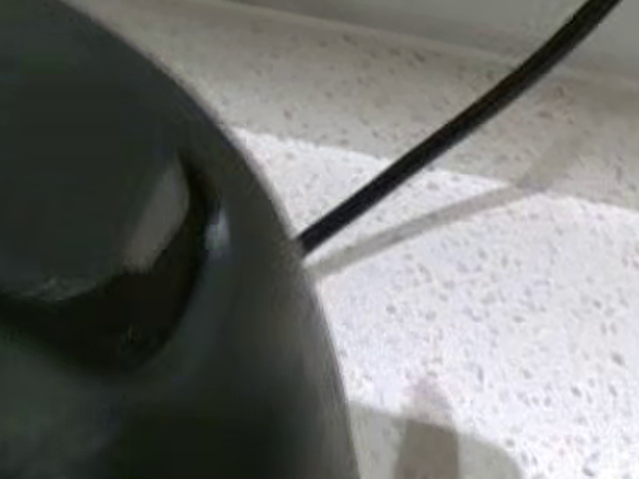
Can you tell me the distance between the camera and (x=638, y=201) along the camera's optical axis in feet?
1.120

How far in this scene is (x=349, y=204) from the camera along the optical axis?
0.341m

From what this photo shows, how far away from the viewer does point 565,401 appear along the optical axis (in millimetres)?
303

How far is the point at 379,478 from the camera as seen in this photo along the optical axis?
11.43 inches

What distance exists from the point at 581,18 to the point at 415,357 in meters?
0.110

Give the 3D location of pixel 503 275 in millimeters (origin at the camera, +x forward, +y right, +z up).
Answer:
(331, 60, -12)

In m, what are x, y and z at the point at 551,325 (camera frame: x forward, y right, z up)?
(0.319, 0.074, -0.028)

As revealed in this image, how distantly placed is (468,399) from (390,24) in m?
0.121

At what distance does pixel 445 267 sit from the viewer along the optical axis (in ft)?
1.091

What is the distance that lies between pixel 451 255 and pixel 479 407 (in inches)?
2.20

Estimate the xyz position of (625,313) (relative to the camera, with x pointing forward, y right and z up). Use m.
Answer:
(0.321, 0.099, -0.024)

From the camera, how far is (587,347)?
1.031 feet

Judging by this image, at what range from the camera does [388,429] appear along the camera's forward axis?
0.299 m

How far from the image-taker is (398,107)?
0.346 m

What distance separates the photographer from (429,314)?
1.057 ft
